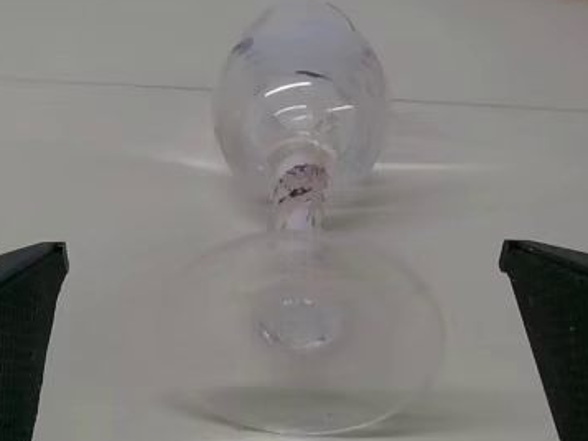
Input: Where along the depth axis is the point at (152, 106), counting from the camera?
[a] 33 cm [b] 12 cm [c] 20 cm
Output: a
Input: quick check: the point at (335, 310) or the point at (116, 96) closer to cam?
[a] the point at (116, 96) [b] the point at (335, 310)
Output: b
Input: Depth to the point at (386, 208), please.
[a] 27 cm [b] 47 cm
Output: a
Input: Find how much deeper the point at (585, 10) is than the point at (275, 321) in this image.
[a] 30 cm [b] 20 cm [c] 47 cm
Output: a
Input: Depth reading at the point at (142, 399)?
[a] 32 cm [b] 19 cm
Output: b
